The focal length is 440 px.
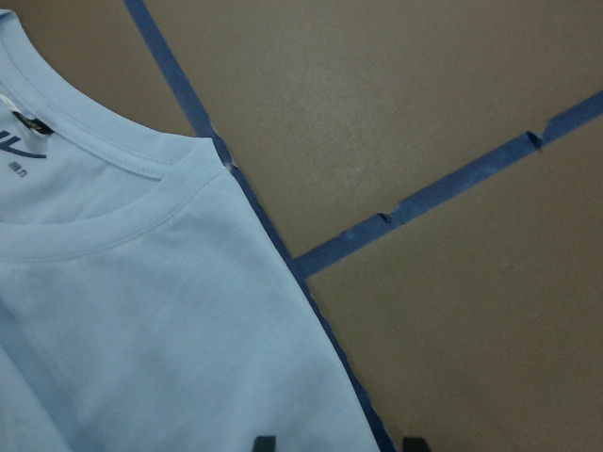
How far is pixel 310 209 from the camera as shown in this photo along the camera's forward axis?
0.640ft

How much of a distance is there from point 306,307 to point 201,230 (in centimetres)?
6.0

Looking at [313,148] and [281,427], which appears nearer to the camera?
[281,427]

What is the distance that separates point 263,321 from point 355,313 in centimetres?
3.8

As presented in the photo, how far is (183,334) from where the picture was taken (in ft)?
0.589

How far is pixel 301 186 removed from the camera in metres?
0.200

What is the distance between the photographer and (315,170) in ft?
0.664

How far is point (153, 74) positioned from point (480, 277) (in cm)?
19.1

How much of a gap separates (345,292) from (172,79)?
14.5 centimetres

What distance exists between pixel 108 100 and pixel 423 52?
0.165 metres

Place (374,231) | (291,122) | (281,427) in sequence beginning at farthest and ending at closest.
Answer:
(291,122), (374,231), (281,427)

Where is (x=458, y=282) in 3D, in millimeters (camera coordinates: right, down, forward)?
(63, 23, 176)

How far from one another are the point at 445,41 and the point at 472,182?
81mm

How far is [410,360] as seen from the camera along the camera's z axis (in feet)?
0.547

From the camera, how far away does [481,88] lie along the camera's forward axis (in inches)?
8.28

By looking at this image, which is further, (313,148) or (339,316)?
(313,148)

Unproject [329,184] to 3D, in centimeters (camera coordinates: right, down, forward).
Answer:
(1.2, -1.9, 19.9)

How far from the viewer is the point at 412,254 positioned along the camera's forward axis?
0.183 m

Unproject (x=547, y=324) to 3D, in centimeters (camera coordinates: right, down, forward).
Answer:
(9.4, 3.8, 16.7)

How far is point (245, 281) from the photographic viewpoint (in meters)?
0.185

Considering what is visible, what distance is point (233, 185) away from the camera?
0.202m

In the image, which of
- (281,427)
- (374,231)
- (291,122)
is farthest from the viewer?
(291,122)

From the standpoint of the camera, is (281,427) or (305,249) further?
(305,249)
